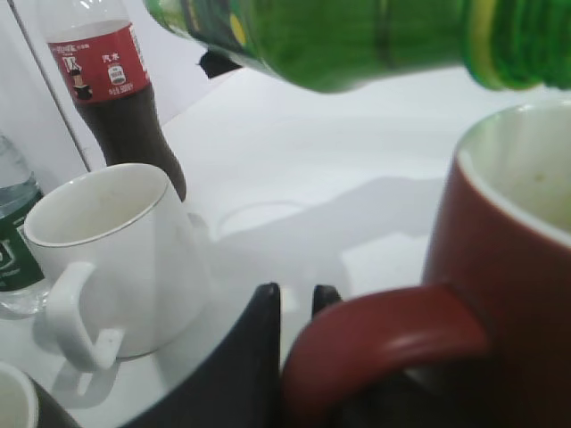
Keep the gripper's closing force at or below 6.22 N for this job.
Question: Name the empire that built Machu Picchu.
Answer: Machu Picchu was built by the Inca Empire.

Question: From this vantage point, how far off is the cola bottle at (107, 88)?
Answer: Somewhere near 303mm.

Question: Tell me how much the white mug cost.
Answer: Can't tell from the photo

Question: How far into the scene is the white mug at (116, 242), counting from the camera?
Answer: Maybe 216mm.

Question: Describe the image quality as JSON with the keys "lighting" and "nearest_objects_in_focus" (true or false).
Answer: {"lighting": "bright", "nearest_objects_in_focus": false}

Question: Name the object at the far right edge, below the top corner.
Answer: A red mug

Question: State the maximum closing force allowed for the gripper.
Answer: 6.22 N

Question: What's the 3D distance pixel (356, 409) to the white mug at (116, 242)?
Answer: It comes to 178mm.

